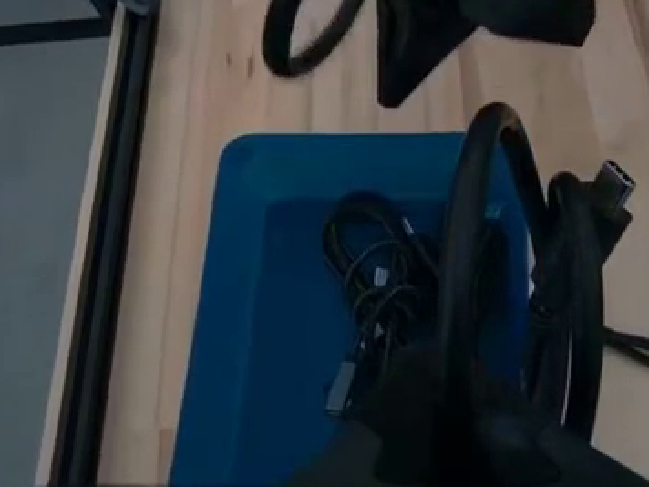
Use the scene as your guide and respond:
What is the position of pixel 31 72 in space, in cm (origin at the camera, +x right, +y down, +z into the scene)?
(-82.7, -48.5, 179.6)

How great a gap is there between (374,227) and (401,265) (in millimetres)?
47

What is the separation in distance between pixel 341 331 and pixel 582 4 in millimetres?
237

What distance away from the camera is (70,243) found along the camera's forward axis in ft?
5.00

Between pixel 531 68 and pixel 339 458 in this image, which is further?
pixel 531 68

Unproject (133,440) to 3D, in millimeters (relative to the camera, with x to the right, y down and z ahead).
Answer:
(-122, 127, 388)

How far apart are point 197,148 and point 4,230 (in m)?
1.32

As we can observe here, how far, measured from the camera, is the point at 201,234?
1.444 ft

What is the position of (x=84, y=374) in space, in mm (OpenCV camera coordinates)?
(-157, 87, 402)

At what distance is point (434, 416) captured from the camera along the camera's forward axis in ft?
0.25

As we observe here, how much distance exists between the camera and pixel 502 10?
0.23 metres

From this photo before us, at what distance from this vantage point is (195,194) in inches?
17.91

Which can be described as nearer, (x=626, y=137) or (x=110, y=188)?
(x=626, y=137)

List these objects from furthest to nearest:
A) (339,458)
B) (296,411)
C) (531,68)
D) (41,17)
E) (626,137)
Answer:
1. (41,17)
2. (531,68)
3. (626,137)
4. (296,411)
5. (339,458)

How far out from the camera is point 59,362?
41.0 cm

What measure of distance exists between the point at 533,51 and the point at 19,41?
1808 millimetres

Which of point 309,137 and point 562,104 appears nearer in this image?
point 309,137

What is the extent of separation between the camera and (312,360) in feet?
1.27

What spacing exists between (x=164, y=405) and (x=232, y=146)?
0.17 metres

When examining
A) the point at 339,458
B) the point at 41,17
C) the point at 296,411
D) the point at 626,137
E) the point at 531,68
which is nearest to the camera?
the point at 339,458

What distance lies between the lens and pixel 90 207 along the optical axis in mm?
453

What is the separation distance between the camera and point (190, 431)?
0.35 metres

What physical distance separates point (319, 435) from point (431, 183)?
0.580ft
